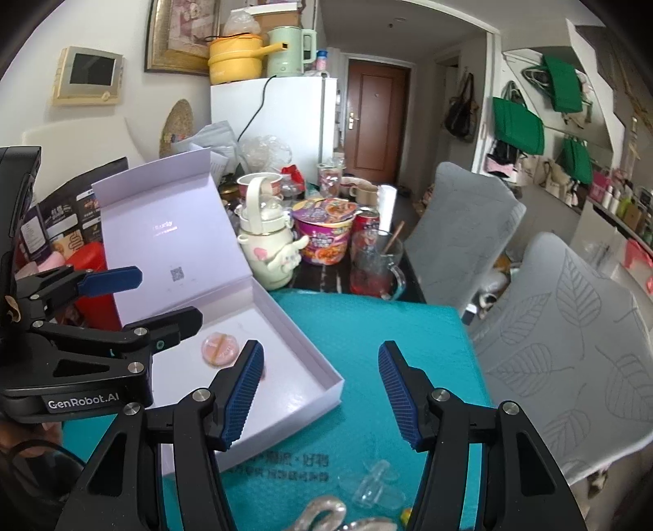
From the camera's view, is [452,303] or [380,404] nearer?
[380,404]

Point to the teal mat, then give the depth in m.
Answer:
(367, 327), 0.373 m

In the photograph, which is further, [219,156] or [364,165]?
[364,165]

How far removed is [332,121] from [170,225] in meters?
0.773

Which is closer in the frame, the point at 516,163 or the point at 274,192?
the point at 274,192

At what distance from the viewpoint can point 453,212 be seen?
2.338 feet

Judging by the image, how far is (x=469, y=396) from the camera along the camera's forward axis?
27.1 centimetres

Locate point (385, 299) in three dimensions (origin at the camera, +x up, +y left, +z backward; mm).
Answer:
(-35, -108, -410)

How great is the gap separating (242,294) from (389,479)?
334 mm

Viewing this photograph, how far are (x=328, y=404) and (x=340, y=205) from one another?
40.3 centimetres

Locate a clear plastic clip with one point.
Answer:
[374, 484]

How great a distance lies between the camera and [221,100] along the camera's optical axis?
758mm

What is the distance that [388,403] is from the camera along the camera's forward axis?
280 mm

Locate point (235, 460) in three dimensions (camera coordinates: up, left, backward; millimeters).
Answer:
(-193, 91, -203)

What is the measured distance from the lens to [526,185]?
1401 mm

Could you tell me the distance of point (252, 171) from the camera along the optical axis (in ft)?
2.127

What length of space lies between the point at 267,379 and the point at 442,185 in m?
0.822

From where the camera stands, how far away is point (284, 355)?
0.334 metres

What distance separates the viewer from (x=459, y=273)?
62.6 centimetres
